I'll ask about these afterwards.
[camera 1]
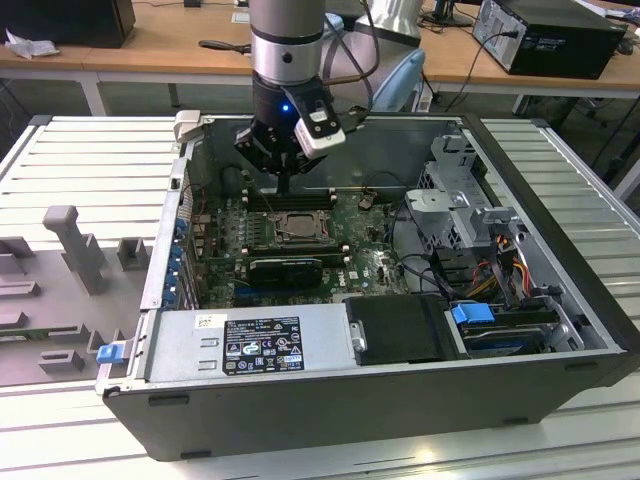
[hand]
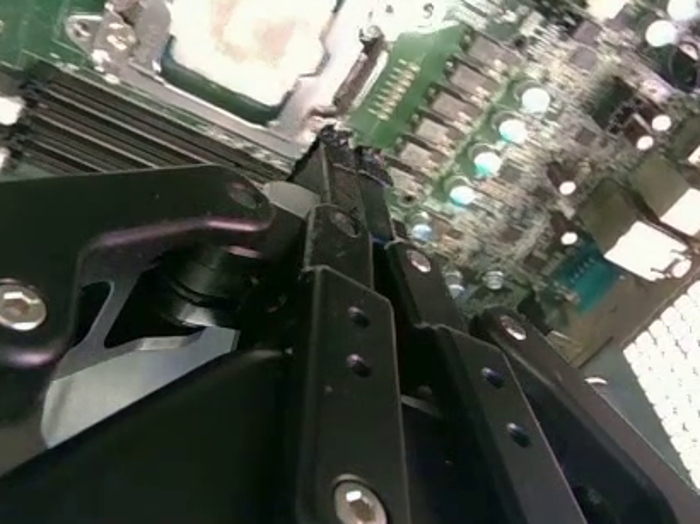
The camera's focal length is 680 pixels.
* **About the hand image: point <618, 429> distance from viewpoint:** 0.11 m
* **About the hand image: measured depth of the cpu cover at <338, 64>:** 0.21 m
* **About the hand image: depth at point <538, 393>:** 0.11 m
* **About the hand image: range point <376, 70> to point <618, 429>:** 0.14 m
